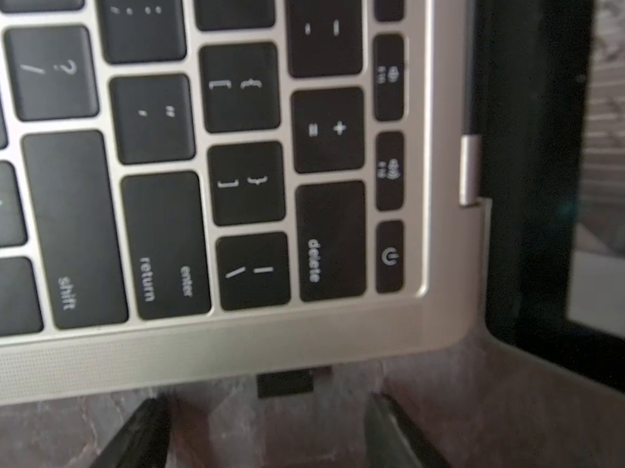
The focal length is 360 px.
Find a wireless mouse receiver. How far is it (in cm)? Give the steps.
Location: (284, 383)
Opposite edges: (257, 387), (313, 380)
Size in the image = sqrt((313 - 257)^2 + (387 - 380)^2) = 56 px
Real size ≈ 1.5 cm
Depth = focal length * real size / size in the image = 360 * 1.5 / 56 = 9.6 cm
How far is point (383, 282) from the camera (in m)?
0.087
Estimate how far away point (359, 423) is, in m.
0.104
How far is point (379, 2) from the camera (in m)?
0.076
